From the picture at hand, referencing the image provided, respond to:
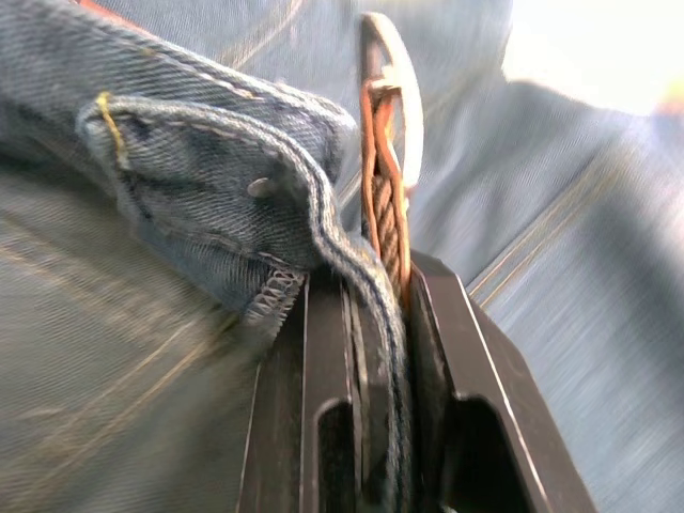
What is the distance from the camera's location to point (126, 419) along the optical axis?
11.3 cm

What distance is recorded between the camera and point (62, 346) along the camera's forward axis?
0.117 m

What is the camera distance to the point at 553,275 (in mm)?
176

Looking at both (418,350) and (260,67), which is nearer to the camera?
(418,350)

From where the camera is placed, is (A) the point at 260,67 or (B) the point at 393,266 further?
(A) the point at 260,67

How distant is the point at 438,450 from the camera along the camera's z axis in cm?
6.0

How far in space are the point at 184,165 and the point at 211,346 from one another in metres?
0.054

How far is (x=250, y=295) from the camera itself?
4.05 inches

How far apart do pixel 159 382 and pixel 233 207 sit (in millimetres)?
61

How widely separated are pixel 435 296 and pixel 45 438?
109 millimetres

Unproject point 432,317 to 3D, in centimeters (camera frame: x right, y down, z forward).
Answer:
(1.4, 1.0, 6.4)

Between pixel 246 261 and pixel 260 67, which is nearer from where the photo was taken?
pixel 246 261

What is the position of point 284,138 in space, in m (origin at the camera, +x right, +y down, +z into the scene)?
(-0.011, -0.020, 0.077)

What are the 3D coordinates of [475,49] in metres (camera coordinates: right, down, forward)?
(0.081, -0.124, 0.260)

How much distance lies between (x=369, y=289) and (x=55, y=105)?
7.4 centimetres

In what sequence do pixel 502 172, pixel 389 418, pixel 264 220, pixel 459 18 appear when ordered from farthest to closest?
1. pixel 459 18
2. pixel 502 172
3. pixel 264 220
4. pixel 389 418

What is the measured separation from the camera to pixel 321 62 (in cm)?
22.8

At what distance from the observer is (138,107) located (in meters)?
0.078

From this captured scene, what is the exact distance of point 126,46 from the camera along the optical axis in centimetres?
7.7

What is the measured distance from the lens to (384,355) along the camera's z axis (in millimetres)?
66

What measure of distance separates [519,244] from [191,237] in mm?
140

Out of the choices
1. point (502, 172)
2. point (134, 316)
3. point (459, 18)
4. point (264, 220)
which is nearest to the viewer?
point (264, 220)
